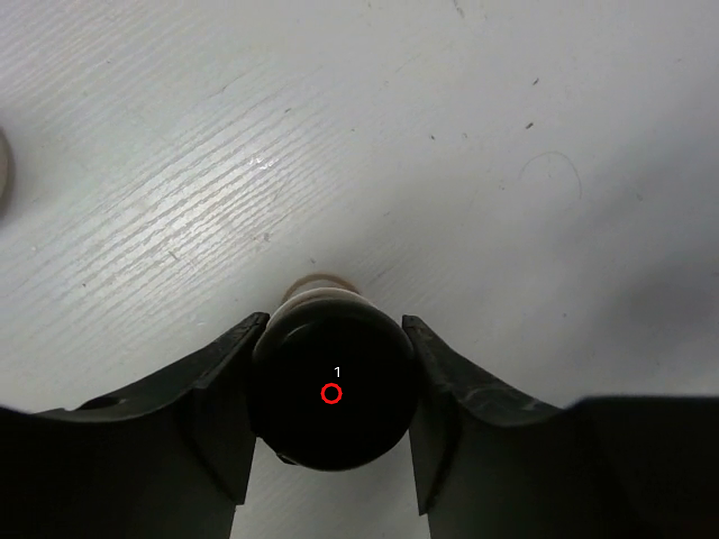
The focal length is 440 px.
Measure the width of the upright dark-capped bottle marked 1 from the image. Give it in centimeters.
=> Looks like 4 cm.
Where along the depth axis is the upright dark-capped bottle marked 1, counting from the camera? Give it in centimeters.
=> Roughly 10 cm from the viewpoint.
